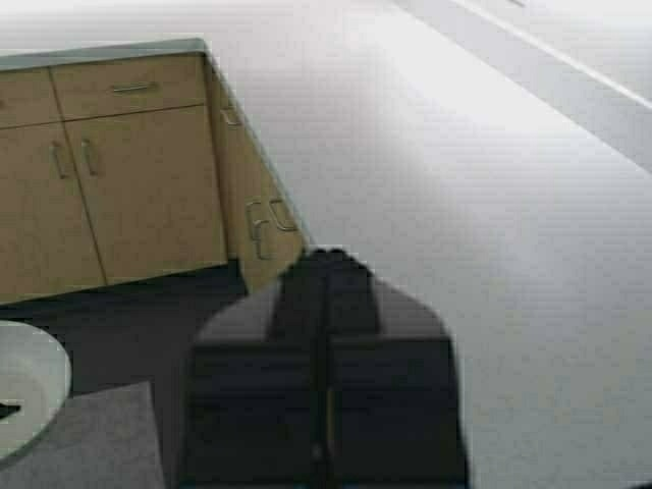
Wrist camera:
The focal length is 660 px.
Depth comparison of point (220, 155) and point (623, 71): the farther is point (220, 155).
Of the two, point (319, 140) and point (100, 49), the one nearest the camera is point (319, 140).
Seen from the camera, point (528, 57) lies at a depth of 1.29 meters.
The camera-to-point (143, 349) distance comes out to 1.74 meters.
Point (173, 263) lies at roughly 1.85 meters from the camera.
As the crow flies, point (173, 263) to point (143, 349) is 0.26 meters.
